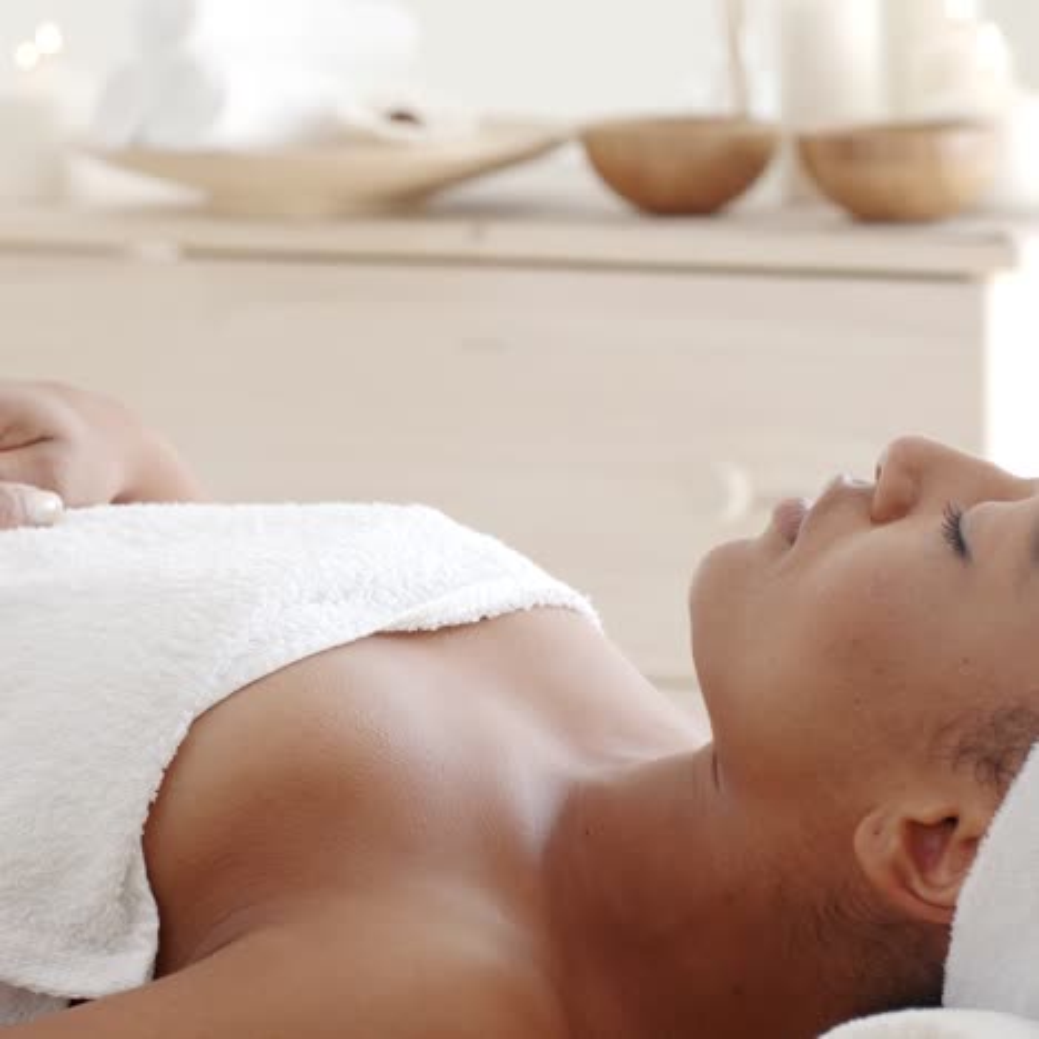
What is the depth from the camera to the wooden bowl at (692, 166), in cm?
359.1
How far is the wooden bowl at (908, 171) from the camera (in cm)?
349.4
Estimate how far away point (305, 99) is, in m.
3.655
